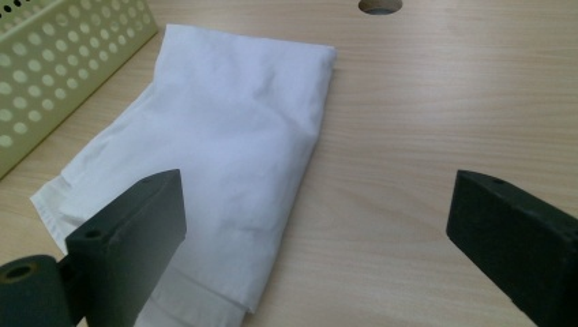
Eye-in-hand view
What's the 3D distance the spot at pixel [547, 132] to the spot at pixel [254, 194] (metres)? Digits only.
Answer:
0.215
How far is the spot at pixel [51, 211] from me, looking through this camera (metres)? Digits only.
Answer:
0.218
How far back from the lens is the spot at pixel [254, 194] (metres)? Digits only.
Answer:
0.175
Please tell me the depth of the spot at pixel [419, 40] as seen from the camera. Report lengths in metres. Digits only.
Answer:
0.297
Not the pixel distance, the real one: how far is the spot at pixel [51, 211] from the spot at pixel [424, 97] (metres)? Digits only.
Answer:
0.306
